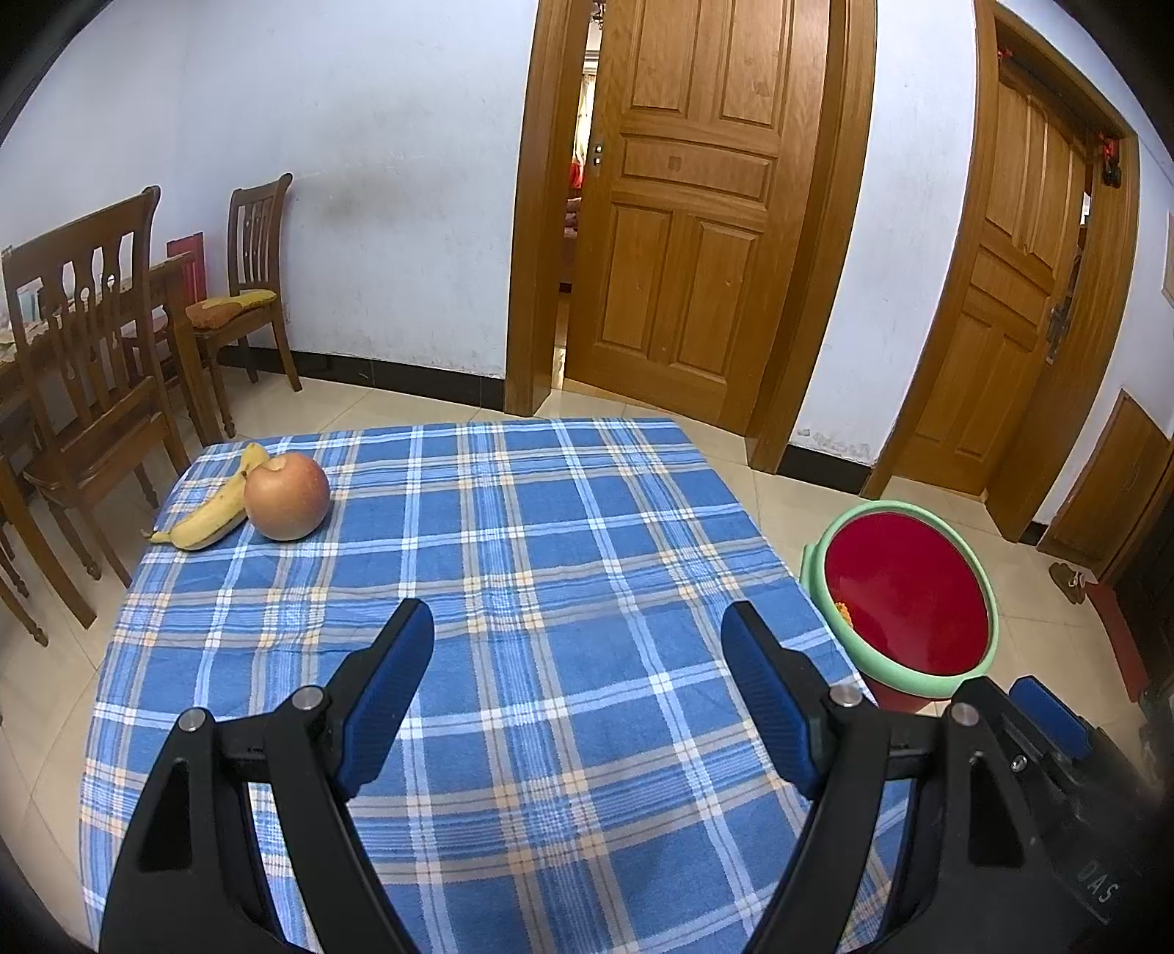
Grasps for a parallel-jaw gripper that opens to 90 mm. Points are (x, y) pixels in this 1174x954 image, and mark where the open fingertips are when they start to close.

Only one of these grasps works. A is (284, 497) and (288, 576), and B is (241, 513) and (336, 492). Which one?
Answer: B

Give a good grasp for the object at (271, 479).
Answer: [[247, 530], [327, 470]]

